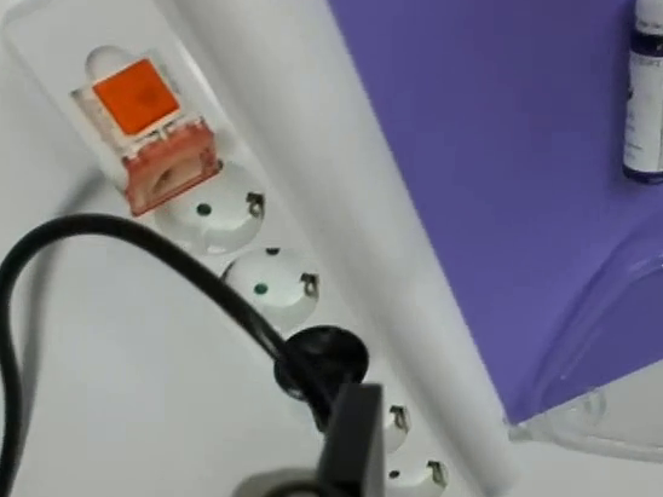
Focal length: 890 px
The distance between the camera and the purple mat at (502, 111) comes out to 14.6 in.
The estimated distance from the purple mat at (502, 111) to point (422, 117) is 1.3 in.
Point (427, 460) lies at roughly 17.0 in from the camera.
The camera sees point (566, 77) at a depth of 14.5 in.
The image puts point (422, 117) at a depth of 14.5 in.
